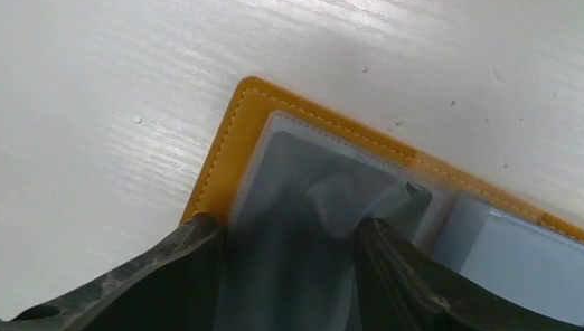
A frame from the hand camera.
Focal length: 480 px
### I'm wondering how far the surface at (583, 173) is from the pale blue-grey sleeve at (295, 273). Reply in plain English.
Around 3.7 inches.

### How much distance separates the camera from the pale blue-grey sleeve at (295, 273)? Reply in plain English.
Roughly 6.0 inches from the viewpoint.

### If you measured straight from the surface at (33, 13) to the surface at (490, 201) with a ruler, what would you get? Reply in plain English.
About 6.0 inches apart.

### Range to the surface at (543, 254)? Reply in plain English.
6.0 inches.

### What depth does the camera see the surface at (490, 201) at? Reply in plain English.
Looks like 5.9 inches.

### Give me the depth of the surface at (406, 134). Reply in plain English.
Approximately 5.8 inches.

